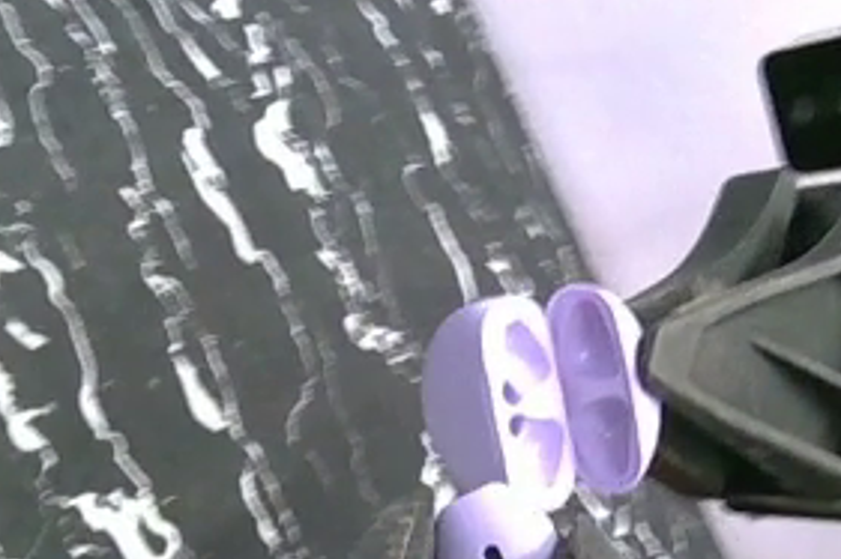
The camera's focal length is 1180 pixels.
The true width of the lilac charging case at (540,408) is 4.8 centimetres.
Between the lilac charging case at (540,408) and the purple earbud at (492,536), the lens is nearest to the purple earbud.
